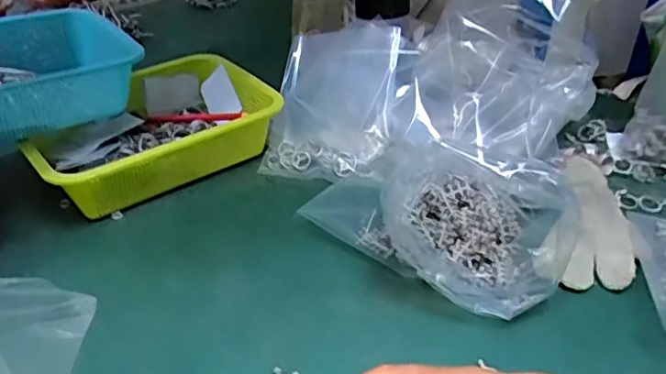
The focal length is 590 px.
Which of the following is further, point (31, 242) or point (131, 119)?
point (131, 119)

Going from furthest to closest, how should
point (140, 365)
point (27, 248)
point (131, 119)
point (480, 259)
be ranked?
point (131, 119) > point (27, 248) > point (480, 259) > point (140, 365)

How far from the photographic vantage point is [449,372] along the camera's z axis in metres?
0.314

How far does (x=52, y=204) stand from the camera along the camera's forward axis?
62.7 centimetres

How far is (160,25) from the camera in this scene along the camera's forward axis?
105.5 cm

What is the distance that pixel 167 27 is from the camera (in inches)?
41.05

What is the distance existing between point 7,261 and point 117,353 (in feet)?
0.562

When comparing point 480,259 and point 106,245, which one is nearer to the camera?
point 480,259

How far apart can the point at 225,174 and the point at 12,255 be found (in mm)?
232

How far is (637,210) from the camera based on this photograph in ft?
2.038

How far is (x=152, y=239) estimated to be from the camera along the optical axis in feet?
1.970

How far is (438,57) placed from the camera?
0.731 meters

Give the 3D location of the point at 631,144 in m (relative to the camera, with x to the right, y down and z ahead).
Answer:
(0.357, -0.051, 0.706)

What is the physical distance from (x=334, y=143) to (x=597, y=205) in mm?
297

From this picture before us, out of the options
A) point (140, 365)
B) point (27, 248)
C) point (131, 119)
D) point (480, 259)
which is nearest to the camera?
point (140, 365)

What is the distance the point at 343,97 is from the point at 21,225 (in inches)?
15.86

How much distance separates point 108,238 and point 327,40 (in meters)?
0.364

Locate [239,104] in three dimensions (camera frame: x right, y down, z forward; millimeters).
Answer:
(-116, -103, 737)

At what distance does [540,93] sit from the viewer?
2.306 ft

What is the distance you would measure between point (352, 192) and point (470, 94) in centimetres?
18.8

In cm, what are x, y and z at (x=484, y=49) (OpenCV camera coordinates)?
(17.8, -16.1, 69.3)

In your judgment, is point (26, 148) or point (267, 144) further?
point (267, 144)

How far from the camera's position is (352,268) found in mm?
556
